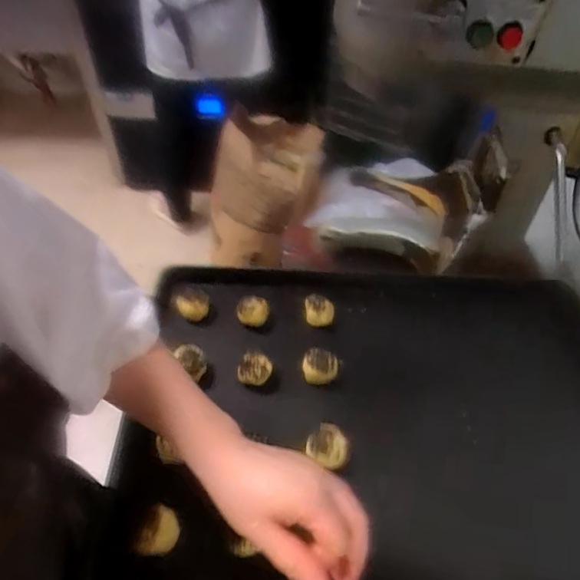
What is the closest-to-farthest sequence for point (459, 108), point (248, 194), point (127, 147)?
point (459, 108), point (248, 194), point (127, 147)

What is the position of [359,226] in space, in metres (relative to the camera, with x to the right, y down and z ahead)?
(0.173, -0.157, 1.182)

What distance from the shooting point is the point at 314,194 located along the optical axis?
3.895ft

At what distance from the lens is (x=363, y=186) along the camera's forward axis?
43.53 inches

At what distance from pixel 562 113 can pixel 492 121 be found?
0.105m

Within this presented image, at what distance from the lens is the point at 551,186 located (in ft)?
2.786

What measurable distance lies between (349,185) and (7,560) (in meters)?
1.003

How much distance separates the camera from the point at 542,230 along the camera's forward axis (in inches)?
38.35

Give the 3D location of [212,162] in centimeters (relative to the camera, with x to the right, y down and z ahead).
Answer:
(-22.9, -37.5, 139.6)

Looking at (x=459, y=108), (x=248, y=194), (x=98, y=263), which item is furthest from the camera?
(x=248, y=194)

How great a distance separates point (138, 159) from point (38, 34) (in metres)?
0.451

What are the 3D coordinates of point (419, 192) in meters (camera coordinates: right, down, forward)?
(0.270, -0.203, 0.995)

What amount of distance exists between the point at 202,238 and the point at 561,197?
115.8 centimetres

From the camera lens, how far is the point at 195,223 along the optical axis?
1.695 m

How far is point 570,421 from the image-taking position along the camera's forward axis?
59.5 cm

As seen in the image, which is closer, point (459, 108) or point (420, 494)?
point (420, 494)

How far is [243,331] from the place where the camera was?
61.8cm

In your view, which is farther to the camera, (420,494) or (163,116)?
(163,116)

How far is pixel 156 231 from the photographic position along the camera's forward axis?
178.4 cm

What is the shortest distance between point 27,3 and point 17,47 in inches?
6.24

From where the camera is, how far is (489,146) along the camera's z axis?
0.826 meters

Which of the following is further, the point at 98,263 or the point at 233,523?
the point at 98,263

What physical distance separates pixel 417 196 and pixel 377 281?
15.29 inches
